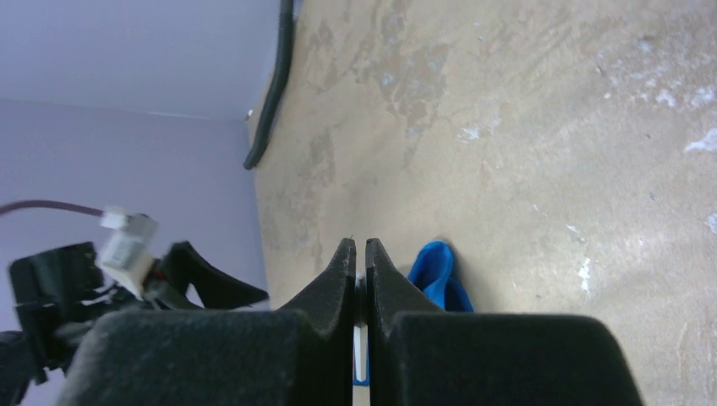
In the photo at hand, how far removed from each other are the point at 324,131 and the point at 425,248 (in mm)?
267

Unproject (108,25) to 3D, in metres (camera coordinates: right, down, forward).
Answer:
(-0.416, -0.297, 0.587)

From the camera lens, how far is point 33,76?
66.6cm

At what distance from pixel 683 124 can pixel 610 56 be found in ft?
0.178

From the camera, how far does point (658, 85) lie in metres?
0.185

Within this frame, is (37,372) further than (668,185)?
Yes

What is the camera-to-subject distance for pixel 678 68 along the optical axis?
0.177 metres

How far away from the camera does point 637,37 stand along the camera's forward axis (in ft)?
0.627

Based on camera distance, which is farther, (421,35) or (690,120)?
(421,35)

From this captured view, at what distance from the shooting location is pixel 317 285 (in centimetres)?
9.6

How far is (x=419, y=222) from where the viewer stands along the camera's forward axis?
348 millimetres

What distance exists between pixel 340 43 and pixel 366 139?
0.471 feet

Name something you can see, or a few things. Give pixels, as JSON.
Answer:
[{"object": "thin strip", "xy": [358, 339]}]

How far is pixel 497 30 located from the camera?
0.265m

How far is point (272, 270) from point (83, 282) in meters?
0.394

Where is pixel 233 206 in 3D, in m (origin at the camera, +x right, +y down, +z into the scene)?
(-0.306, -0.005, 0.854)

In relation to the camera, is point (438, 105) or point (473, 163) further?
point (438, 105)

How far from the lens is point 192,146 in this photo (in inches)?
33.48
